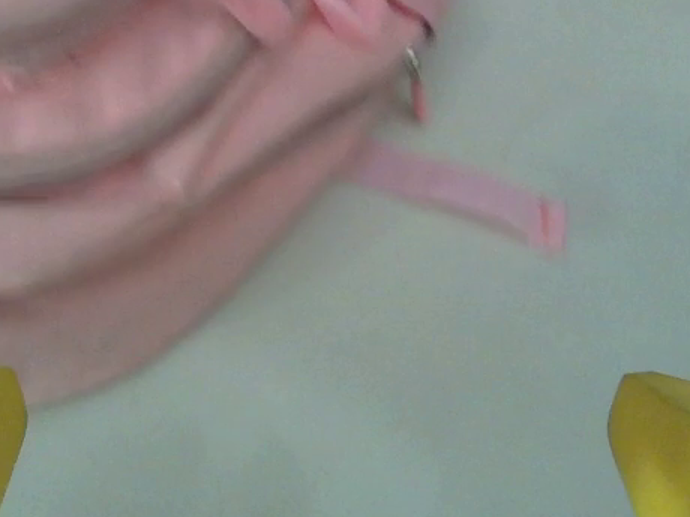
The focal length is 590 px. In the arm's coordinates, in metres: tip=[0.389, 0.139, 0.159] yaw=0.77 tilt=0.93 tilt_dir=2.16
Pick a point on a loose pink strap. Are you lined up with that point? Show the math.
Loose pink strap: pixel (462, 191)
Spot straight below the gripper: (223, 435)
Gap right in the image ~ 0.108 m
Gap up in the image ~ 0.113 m
Image right, in the arm's axes = (cos(yaw), sin(yaw)) = (cos(0.77), sin(0.77)) = (0.718, 0.696)
Image up, in the arm's axes = (-sin(yaw), cos(yaw)) = (-0.696, 0.718)
Move = gap right * image right + gap up * image up = 0.108 * (0.718, 0.696) + 0.113 * (-0.696, 0.718) = (-0.001, 0.156) m
Goal = tip + move = (0.389, 0.139) + (-0.001, 0.156) = (0.388, 0.295) m
Length of the move = sqrt((-0.001)**2 + 0.156**2) = 0.156 m
Lined up (within 0.02 m)? 0.156 >= 0.02, so no
